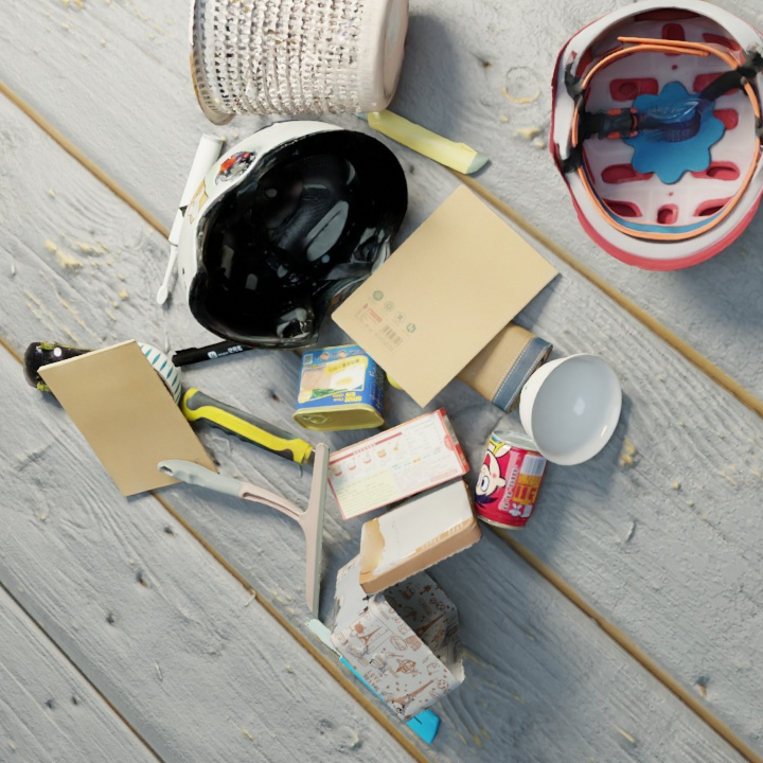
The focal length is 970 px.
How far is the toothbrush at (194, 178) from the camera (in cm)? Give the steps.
Edge pixels: (215, 135), (156, 301)
True size across the line of sight ≈ 22.0 cm
Apparent size = √((215 − 156)² + (301 − 135)²) = 176 px
Distance from the camera = focal length × true size ÷ apparent size = 970 × 22.0 ÷ 176 = 121.2 cm
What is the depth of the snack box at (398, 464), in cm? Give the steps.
Edge pixels: (331, 489), (457, 439)
True size across the line of sight ≈ 15.3 cm
Apparent size = √((457 − 331)² + (489 − 439)²) = 136 px
Distance from the camera = focal length × true size ÷ apparent size = 970 × 15.3 ÷ 136 = 109.1 cm
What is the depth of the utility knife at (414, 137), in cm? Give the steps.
Edge pixels: (361, 113), (482, 168)
True size across the line of sight ≈ 14.9 cm
Apparent size = √((482 − 361)² + (168 − 113)²) = 133 px
Distance from the camera = focal length × true size ÷ apparent size = 970 × 14.9 ÷ 133 = 108.7 cm
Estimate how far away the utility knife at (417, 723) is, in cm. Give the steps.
Edge pixels: (313, 618), (436, 734)
True size across the line of sight ≈ 20.3 cm
Apparent size = √((436 − 313)² + (734 − 618)²) = 169 px
Distance from the camera = focal length × true size ÷ apparent size = 970 × 20.3 ÷ 169 = 116.5 cm
